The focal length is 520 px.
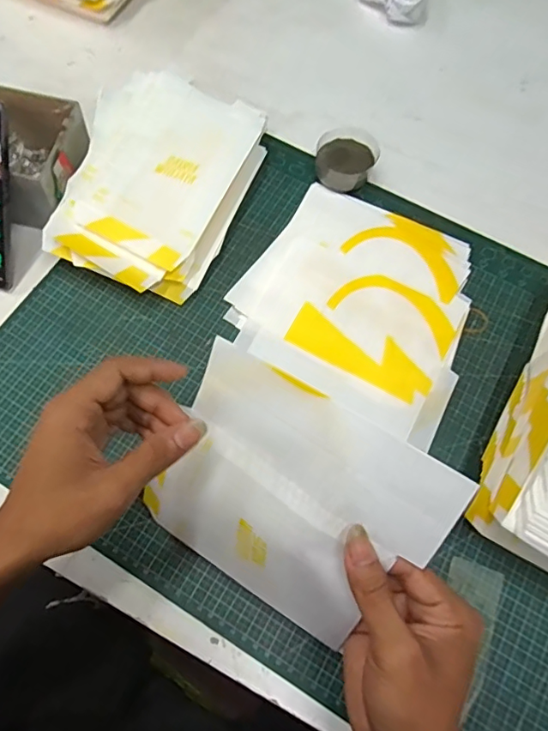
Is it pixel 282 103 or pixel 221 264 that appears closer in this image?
pixel 221 264

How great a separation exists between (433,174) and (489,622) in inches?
17.34

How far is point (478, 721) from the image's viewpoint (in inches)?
15.30

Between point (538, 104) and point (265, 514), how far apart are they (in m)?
0.606

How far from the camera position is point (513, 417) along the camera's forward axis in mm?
439

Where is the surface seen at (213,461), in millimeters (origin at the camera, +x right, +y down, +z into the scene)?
(-41, 65, 349)

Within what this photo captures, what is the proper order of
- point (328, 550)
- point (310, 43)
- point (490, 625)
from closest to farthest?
point (328, 550) → point (490, 625) → point (310, 43)

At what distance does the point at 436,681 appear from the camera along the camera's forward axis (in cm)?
27.5

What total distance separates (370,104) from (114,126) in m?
0.308

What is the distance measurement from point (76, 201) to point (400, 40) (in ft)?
1.572

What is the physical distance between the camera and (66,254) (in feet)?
1.527

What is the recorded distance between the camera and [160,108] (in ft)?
1.671

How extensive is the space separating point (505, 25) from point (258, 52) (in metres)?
0.336

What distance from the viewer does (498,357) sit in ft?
1.631

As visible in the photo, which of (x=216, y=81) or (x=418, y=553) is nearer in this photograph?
(x=418, y=553)

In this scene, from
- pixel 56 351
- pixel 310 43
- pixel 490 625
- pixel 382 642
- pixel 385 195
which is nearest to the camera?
pixel 382 642

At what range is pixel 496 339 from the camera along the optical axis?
50.5 centimetres

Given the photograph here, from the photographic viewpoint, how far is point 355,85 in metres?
0.631

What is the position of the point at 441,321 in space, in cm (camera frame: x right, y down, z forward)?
(15.5, -4.1, 49.4)

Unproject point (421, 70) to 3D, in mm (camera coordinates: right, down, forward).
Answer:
(181, -364, 647)

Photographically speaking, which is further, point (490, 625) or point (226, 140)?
point (226, 140)

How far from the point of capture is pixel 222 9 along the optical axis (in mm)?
659

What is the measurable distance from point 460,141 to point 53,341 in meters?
0.499
